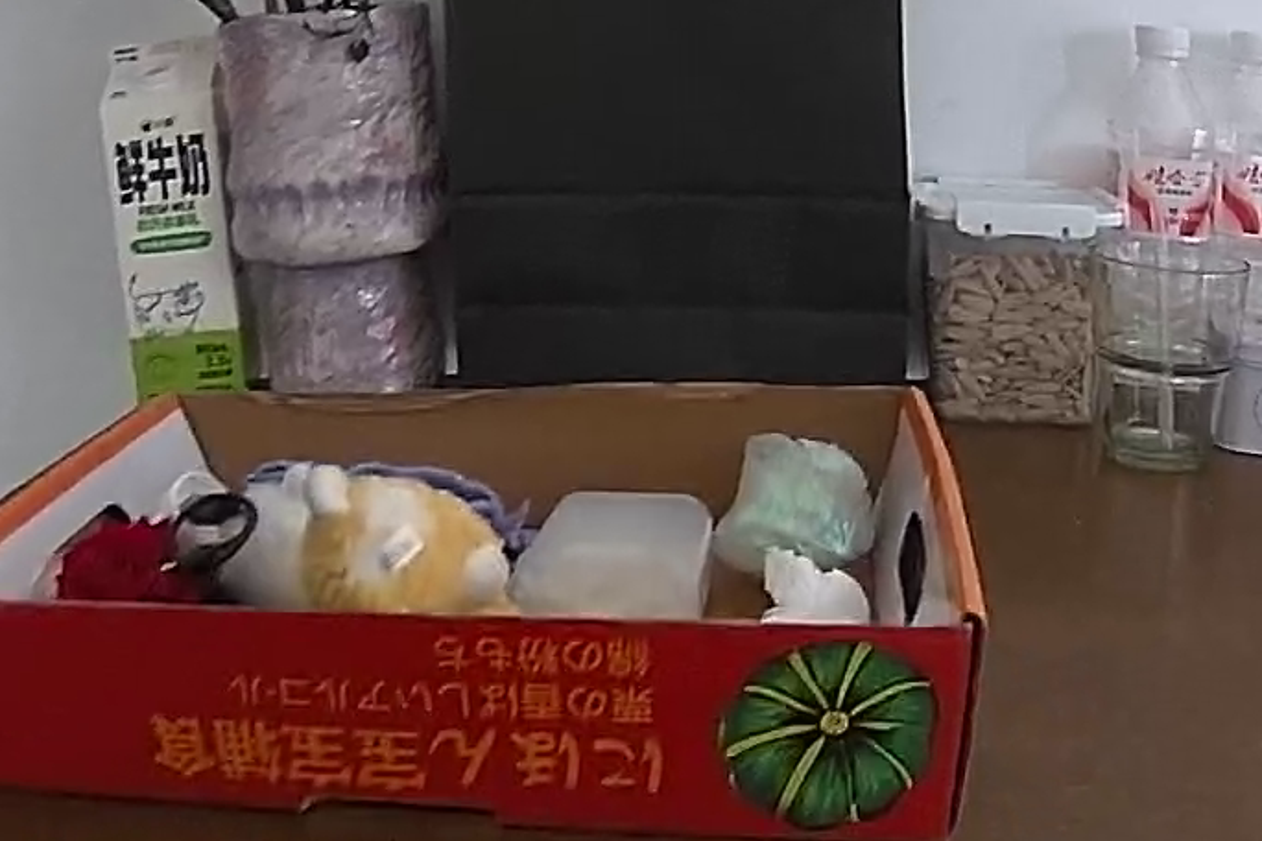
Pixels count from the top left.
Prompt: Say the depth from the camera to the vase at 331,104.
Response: About 738 millimetres from the camera.

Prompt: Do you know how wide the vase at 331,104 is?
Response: About 126 millimetres, judging by the image.

